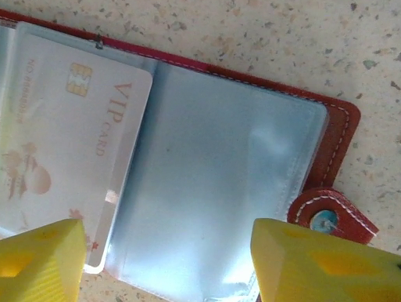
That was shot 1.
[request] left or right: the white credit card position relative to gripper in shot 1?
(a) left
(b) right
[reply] (a) left
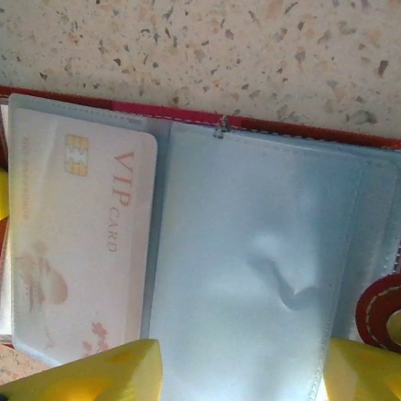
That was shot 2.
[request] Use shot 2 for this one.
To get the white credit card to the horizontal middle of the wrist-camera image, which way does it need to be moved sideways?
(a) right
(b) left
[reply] (a) right
